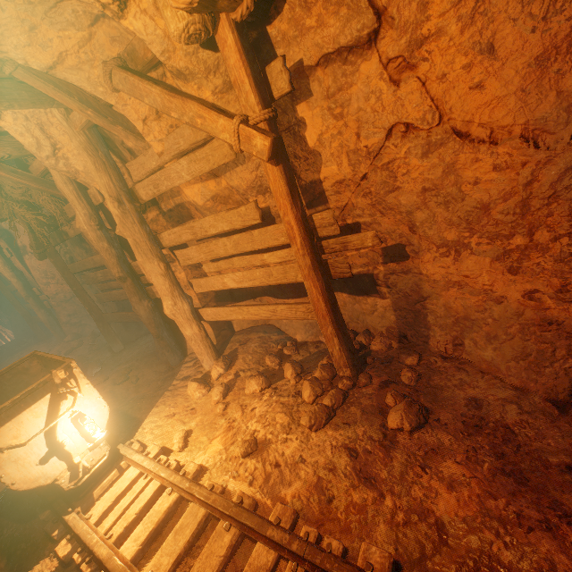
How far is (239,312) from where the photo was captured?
4238 mm

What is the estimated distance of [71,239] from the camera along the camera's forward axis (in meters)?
6.64

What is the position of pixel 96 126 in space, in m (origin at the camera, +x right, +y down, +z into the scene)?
(-2.50, -2.11, 3.79)

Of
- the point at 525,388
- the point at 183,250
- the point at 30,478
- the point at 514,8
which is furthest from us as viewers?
the point at 183,250

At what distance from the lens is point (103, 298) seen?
646 cm

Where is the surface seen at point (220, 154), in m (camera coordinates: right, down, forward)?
(-0.69, -1.39, 3.02)

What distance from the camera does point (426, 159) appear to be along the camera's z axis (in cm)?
247

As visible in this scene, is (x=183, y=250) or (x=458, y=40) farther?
(x=183, y=250)

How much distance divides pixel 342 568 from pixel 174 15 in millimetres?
3817

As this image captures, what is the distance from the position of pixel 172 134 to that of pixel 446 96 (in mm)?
2698

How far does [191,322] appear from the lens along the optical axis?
4637mm

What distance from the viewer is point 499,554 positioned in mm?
1815

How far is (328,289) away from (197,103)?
207 cm

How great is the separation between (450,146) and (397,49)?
0.83 metres

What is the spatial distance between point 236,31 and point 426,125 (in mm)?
1638

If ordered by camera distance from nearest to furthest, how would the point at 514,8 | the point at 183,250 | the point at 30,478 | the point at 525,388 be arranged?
the point at 514,8 < the point at 525,388 < the point at 30,478 < the point at 183,250

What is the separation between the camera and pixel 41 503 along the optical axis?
3.41m

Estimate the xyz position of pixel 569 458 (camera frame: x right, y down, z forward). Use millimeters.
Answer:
(2046, 1247, 2062)

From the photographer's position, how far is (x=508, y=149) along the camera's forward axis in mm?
2125

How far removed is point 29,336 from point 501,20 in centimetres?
1759

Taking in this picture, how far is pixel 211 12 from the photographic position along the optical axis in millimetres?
2016

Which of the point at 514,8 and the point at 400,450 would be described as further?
the point at 400,450

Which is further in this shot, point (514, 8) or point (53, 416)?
point (53, 416)
